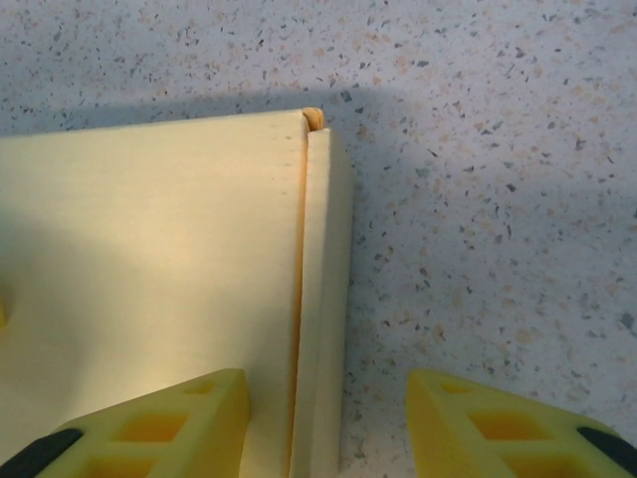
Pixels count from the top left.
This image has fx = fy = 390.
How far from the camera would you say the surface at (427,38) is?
Maybe 13.5 centimeters.
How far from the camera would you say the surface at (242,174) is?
Maybe 10.2 centimeters.
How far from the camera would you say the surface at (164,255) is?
Maybe 10.6 centimeters.
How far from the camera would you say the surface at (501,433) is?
Maybe 7.2 centimeters.
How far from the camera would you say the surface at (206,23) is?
Maybe 16.4 centimeters.
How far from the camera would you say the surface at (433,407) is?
Maybe 7.3 centimeters.
